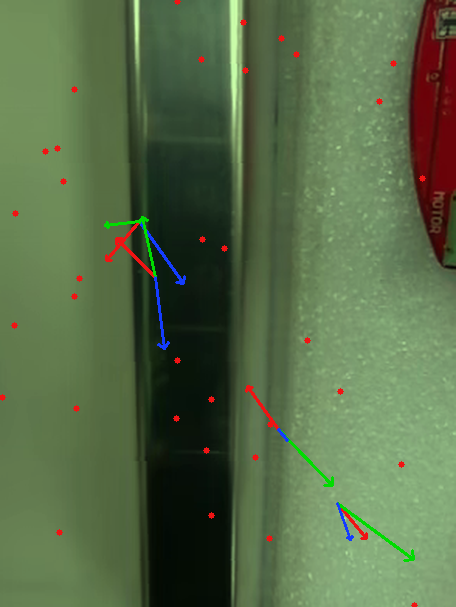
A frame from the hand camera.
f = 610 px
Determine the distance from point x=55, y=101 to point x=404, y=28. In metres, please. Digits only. 0.051
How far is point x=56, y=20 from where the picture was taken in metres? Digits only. 0.093
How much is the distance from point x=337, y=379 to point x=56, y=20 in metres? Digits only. 0.069
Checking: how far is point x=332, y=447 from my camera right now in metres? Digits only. 0.100
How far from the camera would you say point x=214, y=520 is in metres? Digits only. 0.075
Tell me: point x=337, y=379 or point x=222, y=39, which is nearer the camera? point x=222, y=39
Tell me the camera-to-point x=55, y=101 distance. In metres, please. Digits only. 0.095
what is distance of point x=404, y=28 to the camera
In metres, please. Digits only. 0.089
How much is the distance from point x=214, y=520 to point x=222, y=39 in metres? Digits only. 0.055
